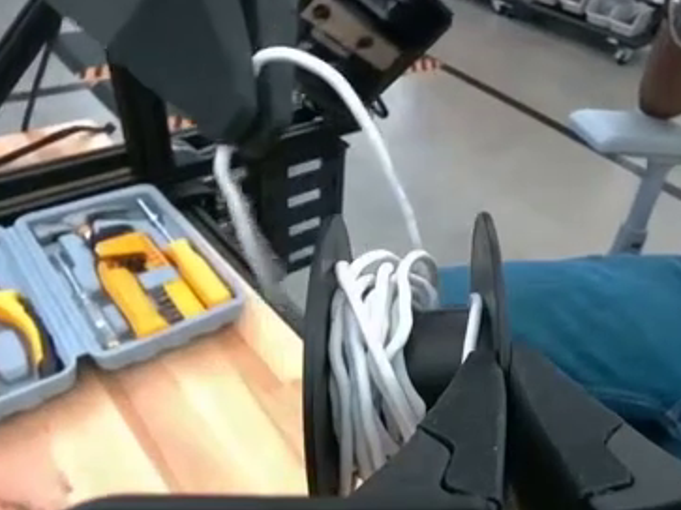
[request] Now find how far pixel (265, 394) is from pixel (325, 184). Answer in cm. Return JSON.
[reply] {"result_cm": 39.1}
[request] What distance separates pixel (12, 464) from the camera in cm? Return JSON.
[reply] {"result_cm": 42.7}
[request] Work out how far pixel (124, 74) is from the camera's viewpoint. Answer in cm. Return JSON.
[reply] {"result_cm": 60.4}
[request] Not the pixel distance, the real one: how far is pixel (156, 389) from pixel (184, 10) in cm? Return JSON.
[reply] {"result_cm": 39.9}
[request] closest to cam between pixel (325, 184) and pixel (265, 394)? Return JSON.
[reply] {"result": "pixel (265, 394)"}
